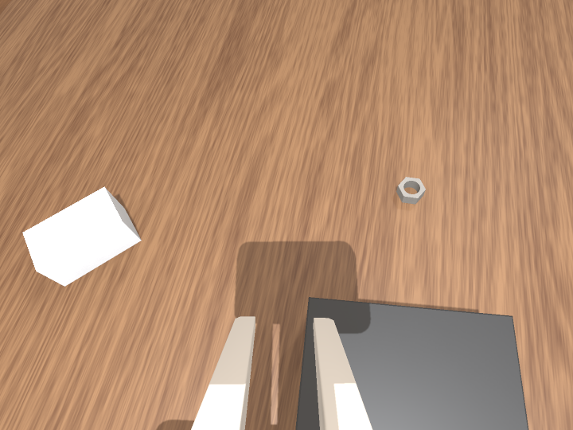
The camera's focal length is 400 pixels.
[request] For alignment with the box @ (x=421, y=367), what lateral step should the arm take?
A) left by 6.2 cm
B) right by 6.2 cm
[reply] B) right by 6.2 cm
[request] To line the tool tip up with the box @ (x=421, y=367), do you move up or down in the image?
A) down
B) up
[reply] A) down
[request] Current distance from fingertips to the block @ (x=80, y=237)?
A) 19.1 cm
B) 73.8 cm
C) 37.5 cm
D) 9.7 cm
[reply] A) 19.1 cm
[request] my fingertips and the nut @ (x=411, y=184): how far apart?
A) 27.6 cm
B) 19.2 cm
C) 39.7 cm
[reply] B) 19.2 cm
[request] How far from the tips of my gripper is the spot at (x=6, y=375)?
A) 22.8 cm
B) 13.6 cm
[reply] A) 22.8 cm
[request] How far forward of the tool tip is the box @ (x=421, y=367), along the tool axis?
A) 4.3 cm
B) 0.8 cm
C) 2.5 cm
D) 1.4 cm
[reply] A) 4.3 cm
